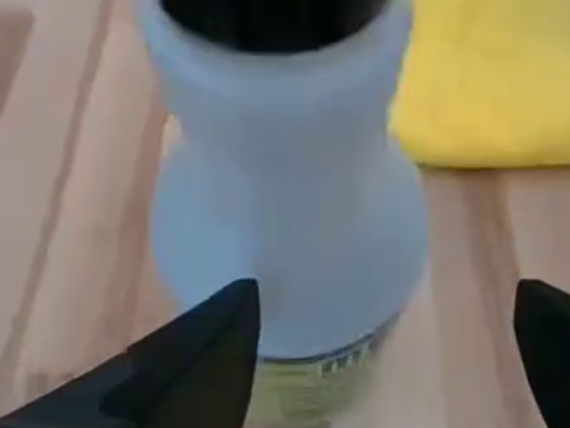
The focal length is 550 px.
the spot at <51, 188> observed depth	28.6 centimeters
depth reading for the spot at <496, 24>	30.7 centimeters
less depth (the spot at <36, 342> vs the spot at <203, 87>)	the spot at <203, 87>
